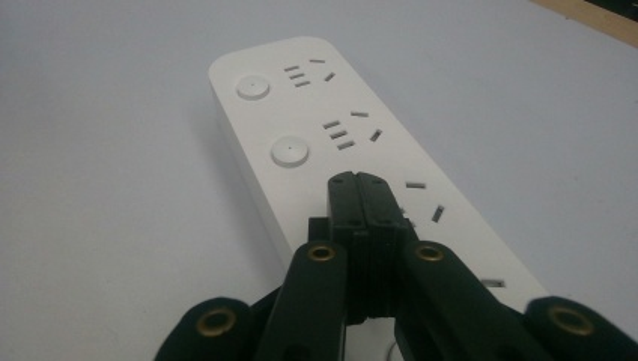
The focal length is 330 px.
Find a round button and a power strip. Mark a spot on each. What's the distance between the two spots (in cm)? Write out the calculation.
Round button: pixel (289, 152), depth: about 12.8 cm
Power strip: pixel (310, 128), depth: about 13.8 cm
Difference across the image: about 1.4 cm
Depth difference = 13.8 - 12.8 = 1.0 cm
Distance = sqrt(difference across the image^2 + depth difference^2) = sqrt(1.4^2 + 1.0^2) = 1.7 cm
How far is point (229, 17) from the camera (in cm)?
24.5
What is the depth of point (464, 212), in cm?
11.8
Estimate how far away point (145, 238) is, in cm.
14.1
